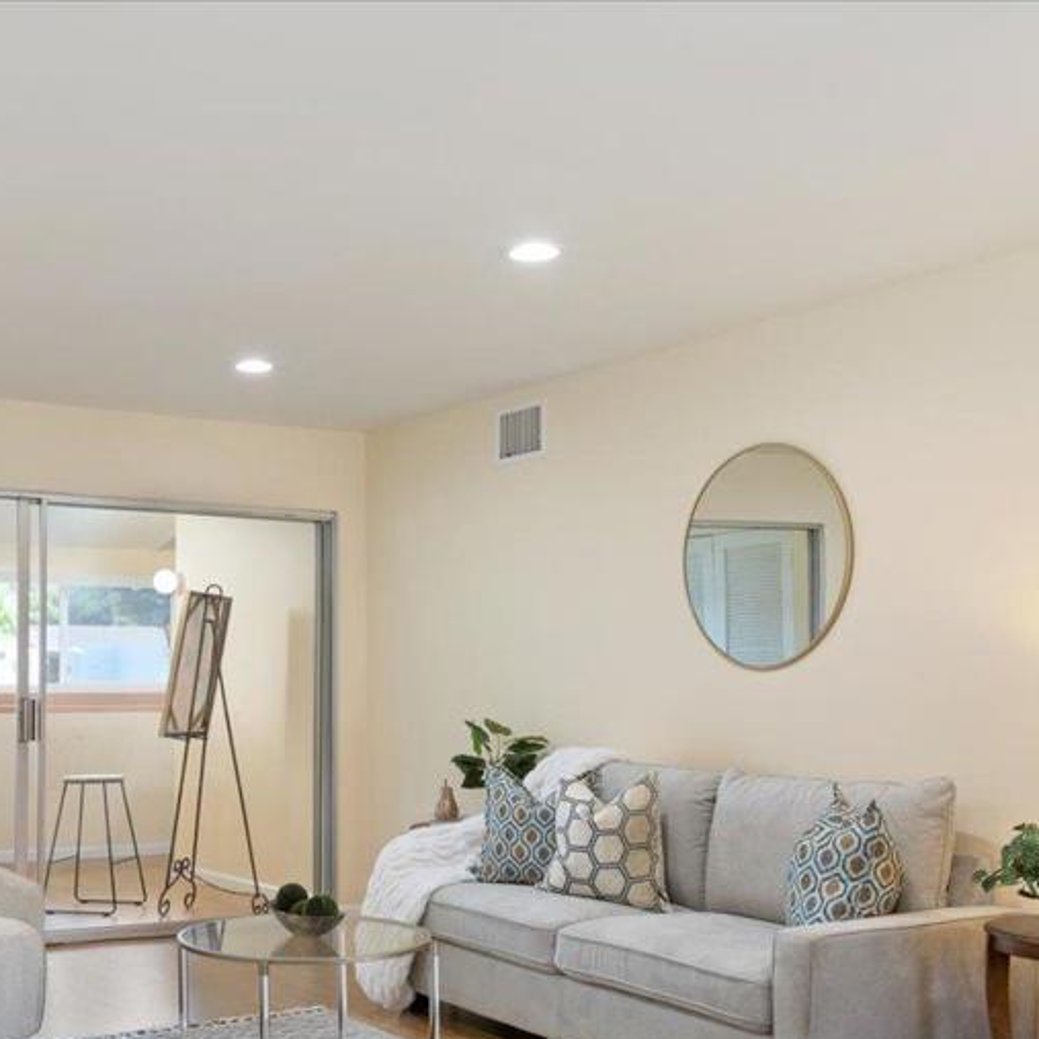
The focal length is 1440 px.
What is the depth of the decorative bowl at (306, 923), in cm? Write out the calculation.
Edges: (268, 914), (345, 917)
Physical size ≈ 24.0 cm
Apparent size = √((345 − 268)² + (917 − 914)²) = 77 px
Distance from the camera = focal length × physical size / apparent size = 1440 × 24.0 / 77 = 448.8 cm
